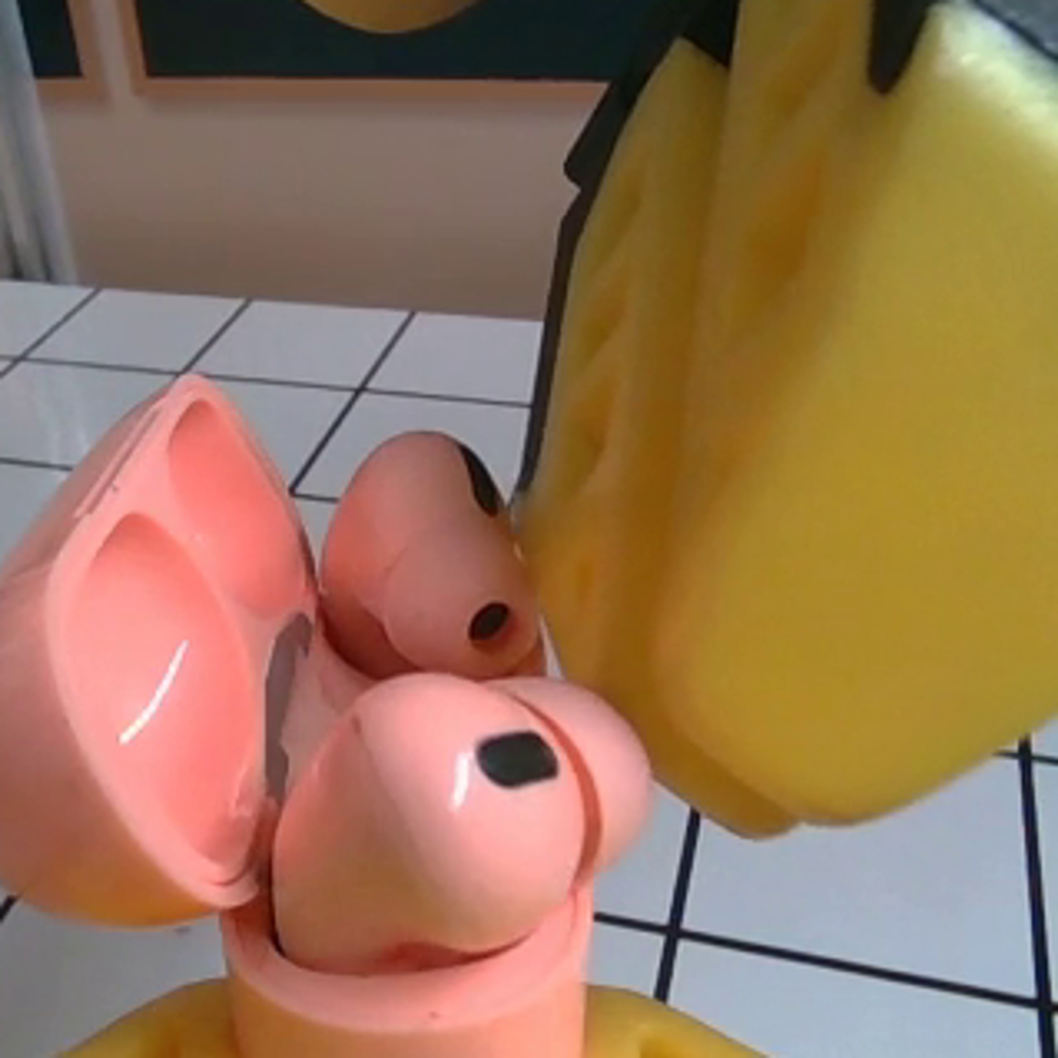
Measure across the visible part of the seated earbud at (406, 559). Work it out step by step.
Real span ~ 1.5 cm
Edges: (318, 568), (516, 550)
Span in the image = sqrt((516 - 318)**2 + (568 - 550)**2) = 199 px
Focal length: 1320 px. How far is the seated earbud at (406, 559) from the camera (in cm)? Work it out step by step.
Depth = focal length * real span / span in the image = 1320 * 1.5 / 199 = 9.9 cm
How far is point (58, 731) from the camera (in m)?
0.06
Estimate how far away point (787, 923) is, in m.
0.38
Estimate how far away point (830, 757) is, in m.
0.07
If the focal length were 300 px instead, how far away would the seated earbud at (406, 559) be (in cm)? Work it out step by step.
Depth = focal length * real span / span in the image = 300 * 1.5 / 199 = 2.3 cm
